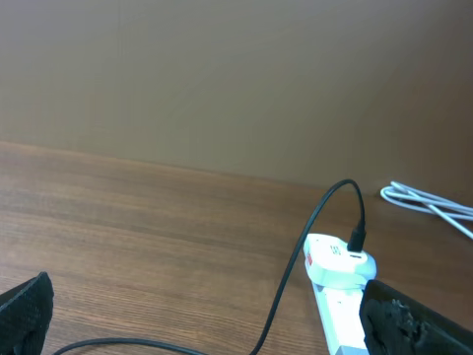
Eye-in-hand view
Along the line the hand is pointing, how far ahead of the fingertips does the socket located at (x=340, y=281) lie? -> approximately 18.6 cm
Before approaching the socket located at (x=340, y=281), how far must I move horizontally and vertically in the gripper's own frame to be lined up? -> 13.7 cm right, then 16.6 cm down
